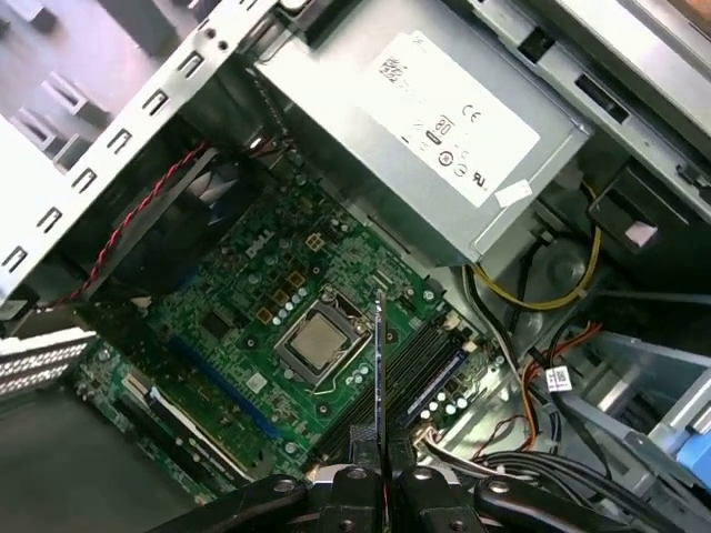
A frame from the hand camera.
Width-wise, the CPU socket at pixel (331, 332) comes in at 7 cm.
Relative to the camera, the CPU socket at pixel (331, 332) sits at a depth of 33 cm.
